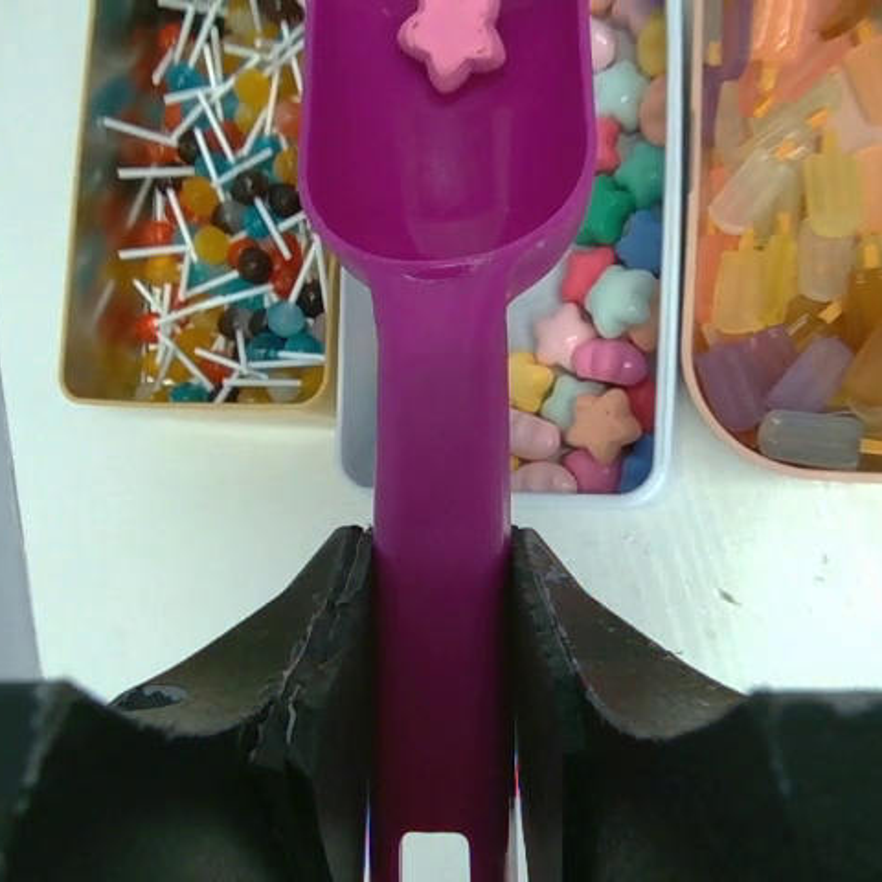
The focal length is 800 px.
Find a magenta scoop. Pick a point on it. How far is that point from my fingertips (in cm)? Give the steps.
Where the fingertips would meet: at (447, 549), depth ≈ 14.9 cm
Magenta scoop: at (441, 175), depth ≈ 15.8 cm
Ahead = object depth - fingertip depth = 15.8 - 14.9 = 0.9 cm
Right of the fingertips ≈ -0.1 cm
Down from the fingertips ≈ -7.3 cm
Straight-line distance = sqrt(ahead^2 + right^2 + down^2) = sqrt(0.9^2 + (-0.1)^2 + (-7.3)^2) = 7.4 cm
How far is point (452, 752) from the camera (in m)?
0.119
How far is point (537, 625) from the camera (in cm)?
9.6
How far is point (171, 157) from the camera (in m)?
0.328
